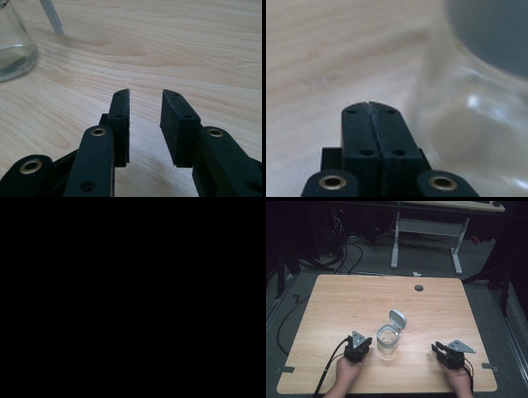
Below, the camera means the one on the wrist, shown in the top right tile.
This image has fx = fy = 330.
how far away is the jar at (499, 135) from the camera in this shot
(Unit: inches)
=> I'd say 6.4 in.
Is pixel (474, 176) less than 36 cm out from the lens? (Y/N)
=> Y
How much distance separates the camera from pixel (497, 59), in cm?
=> The camera is 20.3 cm from pixel (497, 59).
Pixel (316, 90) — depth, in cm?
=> Estimated at 16.3 cm.
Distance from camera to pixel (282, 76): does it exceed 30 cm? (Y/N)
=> N
